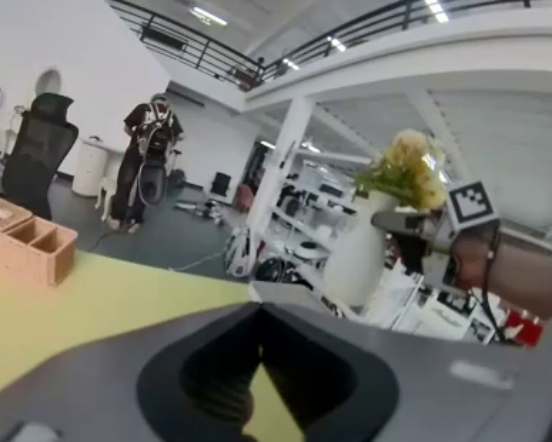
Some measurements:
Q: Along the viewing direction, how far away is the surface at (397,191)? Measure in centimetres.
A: 35.1 centimetres
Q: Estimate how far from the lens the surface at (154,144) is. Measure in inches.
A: 72.6 inches
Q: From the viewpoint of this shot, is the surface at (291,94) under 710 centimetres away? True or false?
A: true
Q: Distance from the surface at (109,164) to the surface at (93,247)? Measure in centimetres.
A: 154.1 centimetres
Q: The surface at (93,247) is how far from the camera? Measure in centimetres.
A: 152.4 centimetres
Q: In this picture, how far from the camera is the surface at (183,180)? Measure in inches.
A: 199.3 inches
